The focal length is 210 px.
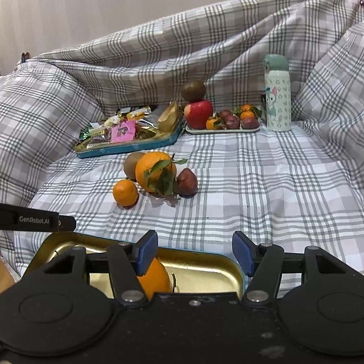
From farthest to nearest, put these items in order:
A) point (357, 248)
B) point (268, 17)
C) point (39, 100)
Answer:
point (39, 100) → point (268, 17) → point (357, 248)

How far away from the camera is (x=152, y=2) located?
0.450 m

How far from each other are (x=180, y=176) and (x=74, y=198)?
23.6 centimetres

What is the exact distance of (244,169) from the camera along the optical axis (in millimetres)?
367

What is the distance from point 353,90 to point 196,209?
0.364 meters

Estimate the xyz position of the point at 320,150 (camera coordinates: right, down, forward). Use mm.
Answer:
(293, -69, 382)

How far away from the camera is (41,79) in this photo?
1.773ft

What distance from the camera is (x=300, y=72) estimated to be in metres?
0.432

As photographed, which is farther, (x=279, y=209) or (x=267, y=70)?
(x=267, y=70)

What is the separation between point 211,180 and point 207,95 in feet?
1.046

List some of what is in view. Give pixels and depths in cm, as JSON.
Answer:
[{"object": "bottle", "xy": [277, 95], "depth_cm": 43.6}]

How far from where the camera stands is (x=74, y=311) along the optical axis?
4.5 cm

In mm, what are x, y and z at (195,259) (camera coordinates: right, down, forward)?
(16, 98, 259)

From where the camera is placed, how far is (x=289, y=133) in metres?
0.459

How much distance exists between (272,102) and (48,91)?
65.0cm

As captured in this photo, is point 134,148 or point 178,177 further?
point 134,148

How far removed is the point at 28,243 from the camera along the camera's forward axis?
340 mm

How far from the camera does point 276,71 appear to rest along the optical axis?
0.412 metres
